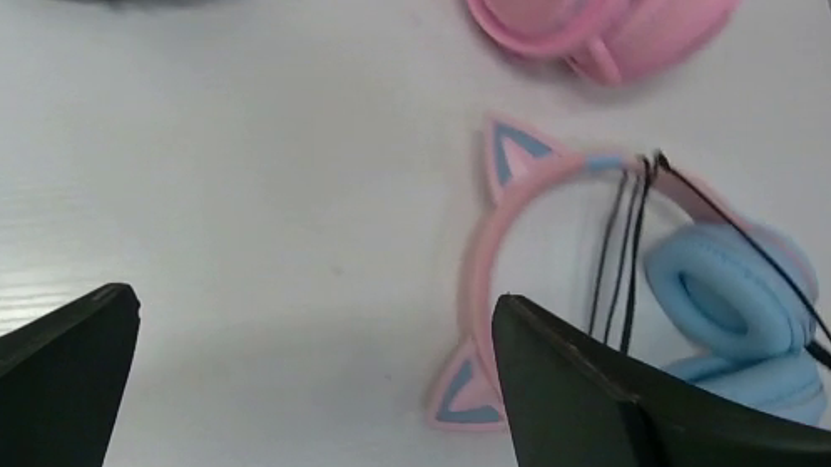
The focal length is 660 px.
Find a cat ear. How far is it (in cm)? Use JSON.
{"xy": [517, 144], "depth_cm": 36.2}
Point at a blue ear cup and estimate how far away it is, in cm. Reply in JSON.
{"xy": [726, 298], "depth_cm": 35.3}
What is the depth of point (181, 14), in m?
0.351
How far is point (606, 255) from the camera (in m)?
0.401
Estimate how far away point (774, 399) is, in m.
0.332
